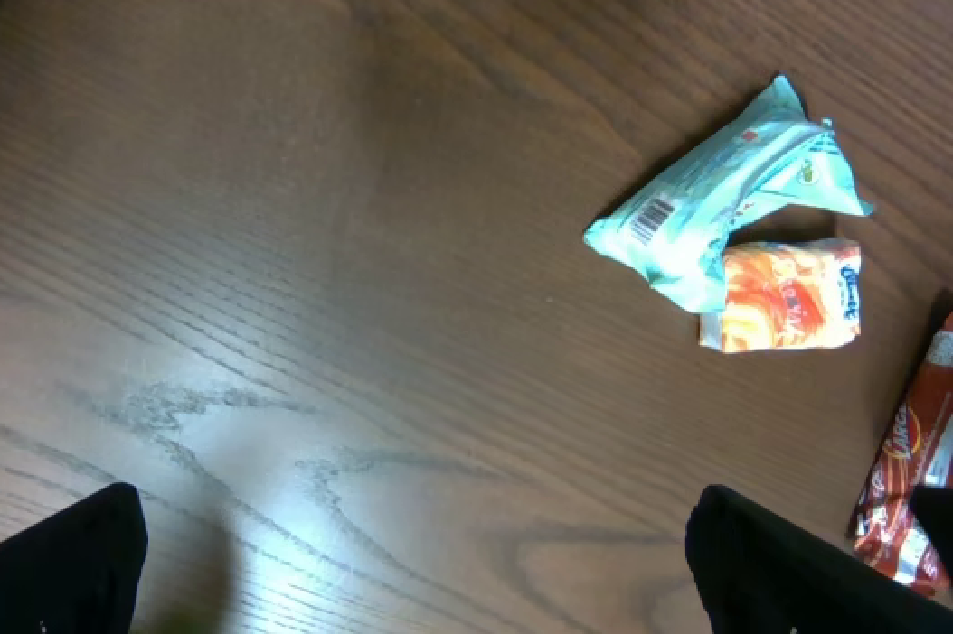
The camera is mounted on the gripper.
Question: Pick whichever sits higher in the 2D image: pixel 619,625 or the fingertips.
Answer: the fingertips

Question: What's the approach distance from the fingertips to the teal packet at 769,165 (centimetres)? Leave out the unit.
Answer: 19

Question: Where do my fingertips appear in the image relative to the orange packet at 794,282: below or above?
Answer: below

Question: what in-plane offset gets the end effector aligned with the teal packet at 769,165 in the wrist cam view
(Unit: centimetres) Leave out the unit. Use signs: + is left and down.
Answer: -16, -2

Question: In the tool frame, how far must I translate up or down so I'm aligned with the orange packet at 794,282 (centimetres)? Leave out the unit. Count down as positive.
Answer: 4

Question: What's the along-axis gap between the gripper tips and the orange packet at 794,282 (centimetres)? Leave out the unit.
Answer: 20

